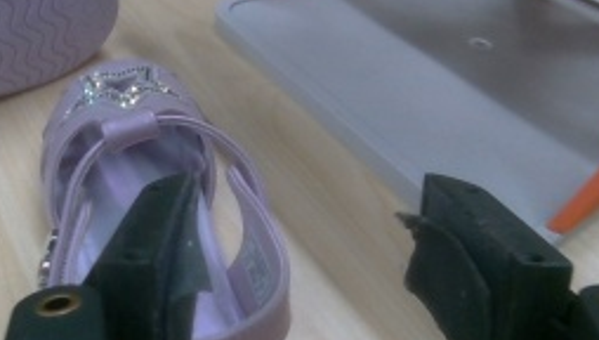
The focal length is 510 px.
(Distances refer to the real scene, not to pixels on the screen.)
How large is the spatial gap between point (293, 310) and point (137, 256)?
0.126 meters

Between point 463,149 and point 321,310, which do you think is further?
point 463,149

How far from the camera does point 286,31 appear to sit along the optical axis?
0.314 metres

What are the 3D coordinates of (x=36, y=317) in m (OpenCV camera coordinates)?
(-0.033, 0.019, 0.062)

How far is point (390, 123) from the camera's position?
0.258m

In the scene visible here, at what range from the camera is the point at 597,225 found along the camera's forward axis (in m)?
0.239

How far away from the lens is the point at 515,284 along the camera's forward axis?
0.073 m

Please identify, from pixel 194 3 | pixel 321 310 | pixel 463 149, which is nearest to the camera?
pixel 321 310

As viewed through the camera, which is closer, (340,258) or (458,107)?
(340,258)

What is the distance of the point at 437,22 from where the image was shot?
34.1 centimetres

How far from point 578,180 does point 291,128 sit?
13.4 centimetres

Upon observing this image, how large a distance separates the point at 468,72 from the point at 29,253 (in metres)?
0.244

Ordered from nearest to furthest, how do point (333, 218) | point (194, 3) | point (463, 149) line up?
point (333, 218)
point (463, 149)
point (194, 3)

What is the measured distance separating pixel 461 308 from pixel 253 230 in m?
0.079

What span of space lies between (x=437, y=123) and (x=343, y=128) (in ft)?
0.155

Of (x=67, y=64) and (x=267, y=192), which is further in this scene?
(x=67, y=64)

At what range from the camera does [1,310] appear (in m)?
0.175

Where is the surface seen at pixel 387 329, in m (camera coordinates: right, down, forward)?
(0.032, 0.058, 0.188)

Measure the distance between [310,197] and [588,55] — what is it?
21.7 centimetres

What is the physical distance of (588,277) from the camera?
0.217m

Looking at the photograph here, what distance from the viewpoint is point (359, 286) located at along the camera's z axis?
0.655ft

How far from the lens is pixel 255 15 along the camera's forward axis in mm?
324

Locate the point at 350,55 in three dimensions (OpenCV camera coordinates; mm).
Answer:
(29, -66, 301)
